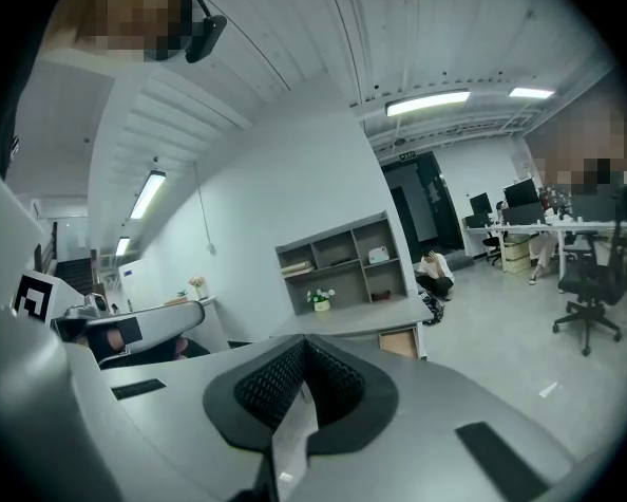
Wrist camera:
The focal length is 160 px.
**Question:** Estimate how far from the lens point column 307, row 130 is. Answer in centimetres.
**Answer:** 117.7 centimetres.

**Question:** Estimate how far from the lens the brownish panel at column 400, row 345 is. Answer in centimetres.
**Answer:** 69.8 centimetres.

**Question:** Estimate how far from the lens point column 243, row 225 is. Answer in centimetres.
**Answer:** 146.6 centimetres.

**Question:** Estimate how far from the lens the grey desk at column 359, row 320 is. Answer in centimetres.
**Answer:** 85.8 centimetres.

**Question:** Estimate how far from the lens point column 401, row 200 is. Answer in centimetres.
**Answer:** 355.8 centimetres.

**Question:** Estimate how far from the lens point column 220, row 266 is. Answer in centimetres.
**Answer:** 163.2 centimetres.

